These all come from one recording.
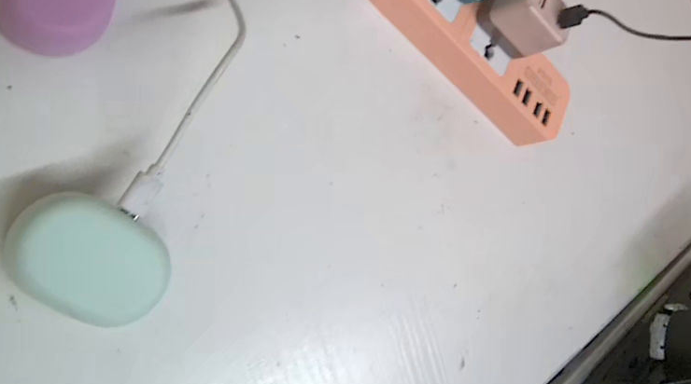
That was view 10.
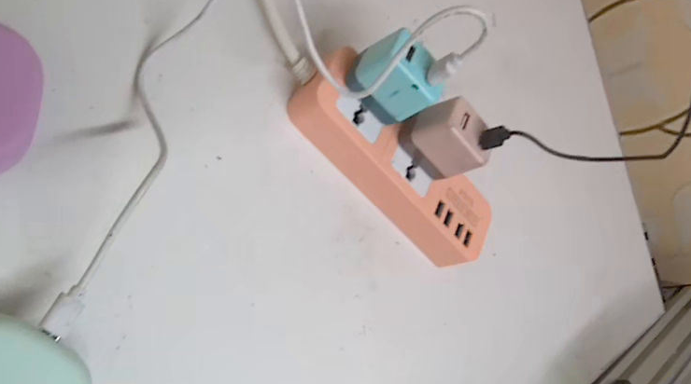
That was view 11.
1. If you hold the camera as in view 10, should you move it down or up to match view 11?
Up.
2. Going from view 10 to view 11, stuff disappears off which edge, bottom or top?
Bottom.
